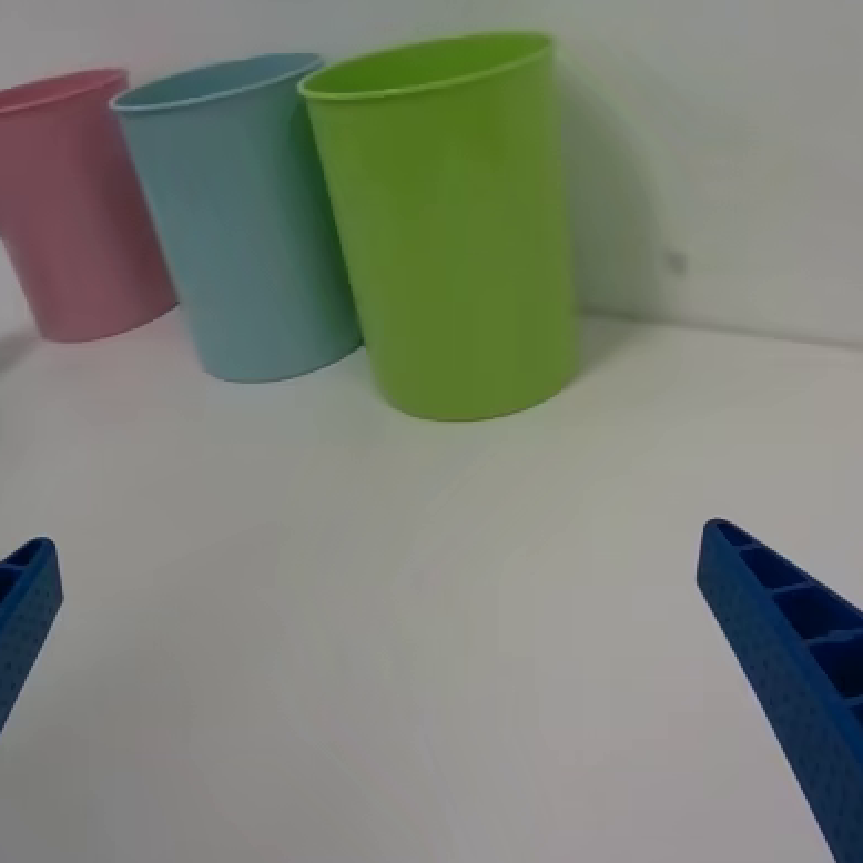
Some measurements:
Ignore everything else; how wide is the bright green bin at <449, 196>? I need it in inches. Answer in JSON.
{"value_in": 5}
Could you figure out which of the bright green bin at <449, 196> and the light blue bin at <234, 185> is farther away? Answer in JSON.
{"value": "light blue bin"}
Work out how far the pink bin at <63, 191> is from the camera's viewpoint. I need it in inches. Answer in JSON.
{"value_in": 29}
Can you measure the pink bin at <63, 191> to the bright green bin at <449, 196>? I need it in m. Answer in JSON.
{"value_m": 0.39}
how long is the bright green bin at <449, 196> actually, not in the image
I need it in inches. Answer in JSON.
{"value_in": 10}
